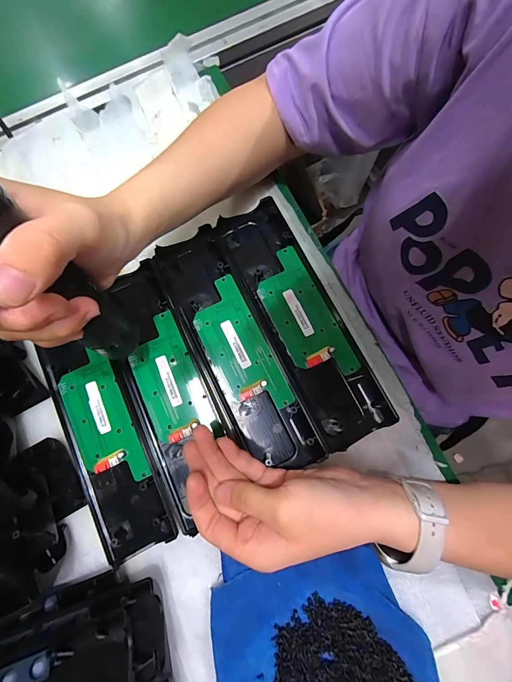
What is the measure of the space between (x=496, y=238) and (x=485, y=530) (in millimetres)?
204

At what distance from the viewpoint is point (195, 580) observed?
0.914 ft

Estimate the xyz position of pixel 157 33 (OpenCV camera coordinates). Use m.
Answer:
(-0.297, -0.927, 0.975)

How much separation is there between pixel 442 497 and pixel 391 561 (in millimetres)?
59

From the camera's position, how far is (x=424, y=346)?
0.994 ft

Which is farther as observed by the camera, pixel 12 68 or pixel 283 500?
pixel 12 68

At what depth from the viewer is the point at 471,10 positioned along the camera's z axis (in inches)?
7.01

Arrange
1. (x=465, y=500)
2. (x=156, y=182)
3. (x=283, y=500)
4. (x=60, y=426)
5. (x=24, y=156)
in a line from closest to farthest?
(x=283, y=500)
(x=156, y=182)
(x=465, y=500)
(x=60, y=426)
(x=24, y=156)

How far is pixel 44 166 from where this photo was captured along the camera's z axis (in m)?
0.36

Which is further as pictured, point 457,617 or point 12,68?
point 12,68

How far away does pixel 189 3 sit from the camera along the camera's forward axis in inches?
36.42

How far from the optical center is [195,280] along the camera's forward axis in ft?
1.06

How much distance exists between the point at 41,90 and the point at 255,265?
115.2 cm

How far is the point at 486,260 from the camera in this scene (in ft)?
0.73

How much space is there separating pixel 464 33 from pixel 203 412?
1.028 ft

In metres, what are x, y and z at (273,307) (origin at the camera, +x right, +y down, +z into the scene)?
(0.017, -0.032, 0.313)

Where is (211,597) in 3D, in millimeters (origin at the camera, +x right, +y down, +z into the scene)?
(-37, 215, 272)

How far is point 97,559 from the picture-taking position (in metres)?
0.28

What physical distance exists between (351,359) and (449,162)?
0.545 feet

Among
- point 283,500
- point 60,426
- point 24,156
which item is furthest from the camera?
point 24,156

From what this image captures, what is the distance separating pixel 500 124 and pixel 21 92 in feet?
4.25

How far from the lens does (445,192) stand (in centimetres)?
22.2
